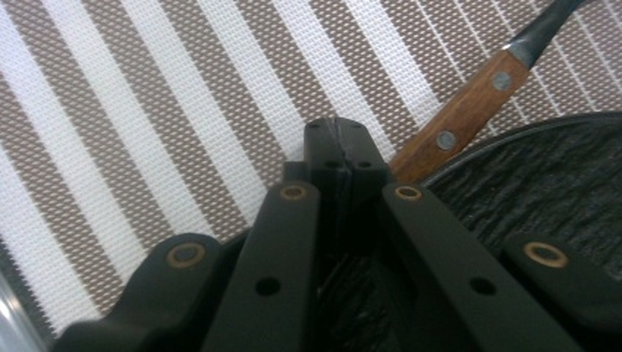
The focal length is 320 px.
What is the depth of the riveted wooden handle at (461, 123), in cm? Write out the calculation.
Real size ≈ 1.3 cm
Opposite edges: (445, 107), (474, 136)
Size in pixels = √((474 − 445)² + (136 − 107)²) = 41 px
Depth = focal length × real size ÷ size in pixels = 320 × 1.3 ÷ 41 = 10.1 cm
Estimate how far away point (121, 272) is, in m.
0.103
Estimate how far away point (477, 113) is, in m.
0.101
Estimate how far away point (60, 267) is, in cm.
10.3
